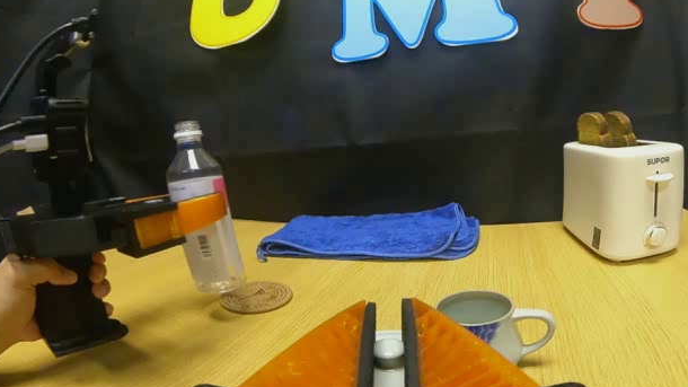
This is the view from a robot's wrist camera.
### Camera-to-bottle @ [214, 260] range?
0.32 meters.

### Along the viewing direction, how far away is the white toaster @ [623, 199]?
0.34 meters.

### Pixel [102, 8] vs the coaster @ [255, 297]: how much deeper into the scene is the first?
0.34 meters.

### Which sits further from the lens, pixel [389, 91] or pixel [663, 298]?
Pixel [389, 91].

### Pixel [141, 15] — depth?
0.75 meters.

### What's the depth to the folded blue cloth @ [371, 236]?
0.57 meters.

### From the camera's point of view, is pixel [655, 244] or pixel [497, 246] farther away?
Pixel [497, 246].

